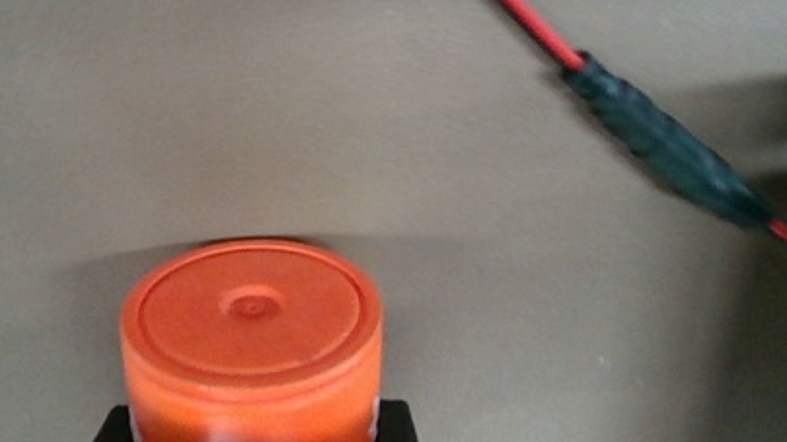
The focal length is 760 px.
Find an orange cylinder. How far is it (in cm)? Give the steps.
Location: (252, 339)
Opposite edges: (135, 428), (374, 428)
Size in pixels = 374 − 135 = 239 px
True size ≈ 4.2 cm
Depth = focal length × true size / size in pixels = 760 × 4.2 / 239 = 13.4 cm
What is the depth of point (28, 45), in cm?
13.4
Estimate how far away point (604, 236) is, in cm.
16.6
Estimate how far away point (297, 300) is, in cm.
13.7
